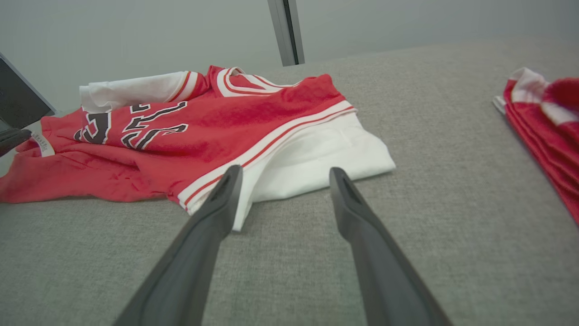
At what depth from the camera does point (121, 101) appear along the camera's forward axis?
0.238 m

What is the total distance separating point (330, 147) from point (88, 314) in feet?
0.599

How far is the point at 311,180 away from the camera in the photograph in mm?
147

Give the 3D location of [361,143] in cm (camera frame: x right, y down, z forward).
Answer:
(5.3, -1.2, 16.1)

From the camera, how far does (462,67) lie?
0.226 m

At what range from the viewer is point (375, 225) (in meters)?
0.073

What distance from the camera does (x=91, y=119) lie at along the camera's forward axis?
0.719 ft

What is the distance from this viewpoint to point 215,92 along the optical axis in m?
0.279

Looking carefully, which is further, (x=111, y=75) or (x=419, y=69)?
(x=111, y=75)

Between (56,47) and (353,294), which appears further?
(56,47)

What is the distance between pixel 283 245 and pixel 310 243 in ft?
0.051

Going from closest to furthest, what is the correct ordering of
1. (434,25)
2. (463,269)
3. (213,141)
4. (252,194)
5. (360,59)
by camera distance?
(463,269) → (252,194) → (213,141) → (360,59) → (434,25)

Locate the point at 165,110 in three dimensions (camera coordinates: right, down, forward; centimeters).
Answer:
(-12.8, -5.1, 22.9)

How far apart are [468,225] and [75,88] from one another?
1111mm

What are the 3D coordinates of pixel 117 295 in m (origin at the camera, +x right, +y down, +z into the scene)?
(-0.101, 0.080, 0.125)

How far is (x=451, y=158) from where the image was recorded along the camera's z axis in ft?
0.475

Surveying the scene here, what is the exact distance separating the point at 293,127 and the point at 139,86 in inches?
7.49

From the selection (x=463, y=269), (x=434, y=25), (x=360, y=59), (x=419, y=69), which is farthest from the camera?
(x=434, y=25)

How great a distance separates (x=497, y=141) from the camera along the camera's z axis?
0.483 feet

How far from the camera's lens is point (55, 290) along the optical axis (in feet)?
0.450

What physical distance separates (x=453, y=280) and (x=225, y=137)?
0.175 metres

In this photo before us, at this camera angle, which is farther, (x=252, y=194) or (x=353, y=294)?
(x=252, y=194)

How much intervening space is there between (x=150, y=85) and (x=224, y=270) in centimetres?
23.2
